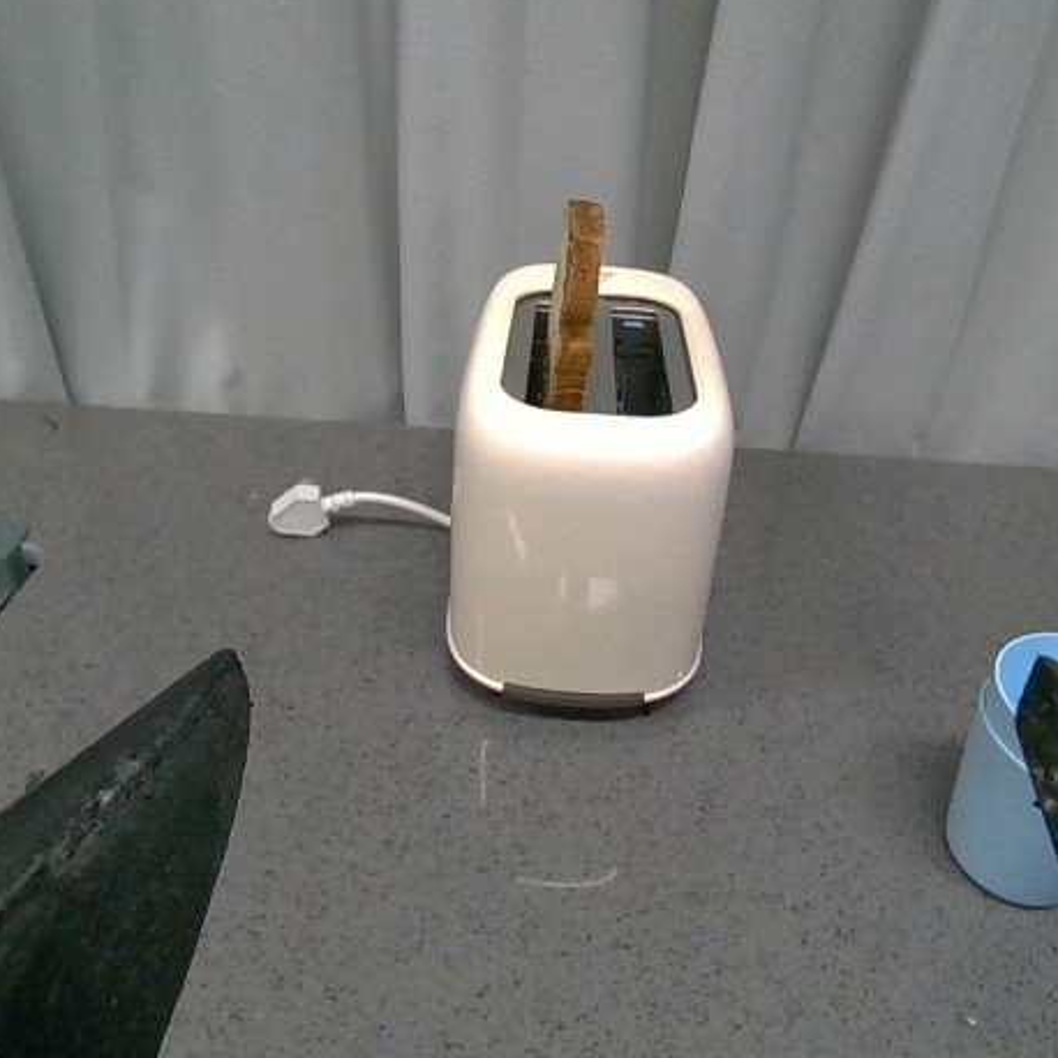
* **the toaster breadth:** 123 mm
* **depth of the toaster:** 406 mm
* **the toaster size along longest axis:** 248 mm
